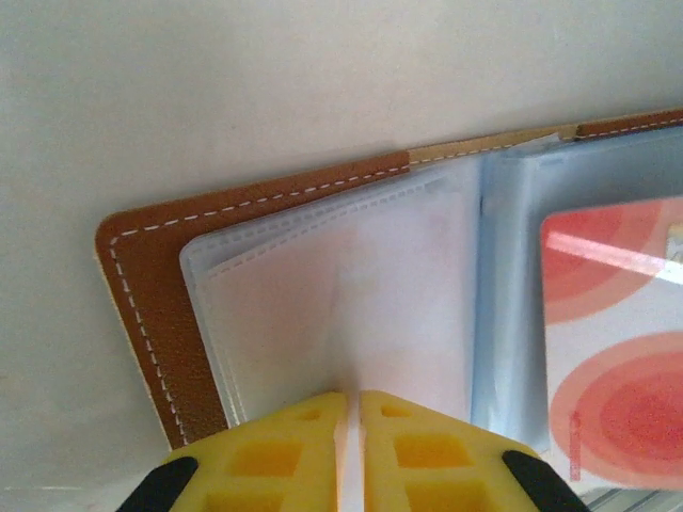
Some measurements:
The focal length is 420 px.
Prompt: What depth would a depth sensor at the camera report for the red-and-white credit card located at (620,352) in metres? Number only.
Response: 0.100

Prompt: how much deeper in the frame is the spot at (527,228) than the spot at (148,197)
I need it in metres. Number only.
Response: 0.020

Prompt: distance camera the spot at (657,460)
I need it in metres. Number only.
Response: 0.109

